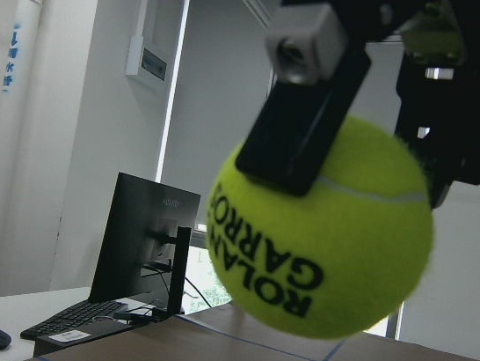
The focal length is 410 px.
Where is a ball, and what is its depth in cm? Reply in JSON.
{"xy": [320, 263], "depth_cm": 9.5}
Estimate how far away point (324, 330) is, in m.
0.103
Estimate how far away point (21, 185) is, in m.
2.189
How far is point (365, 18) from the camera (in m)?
0.092
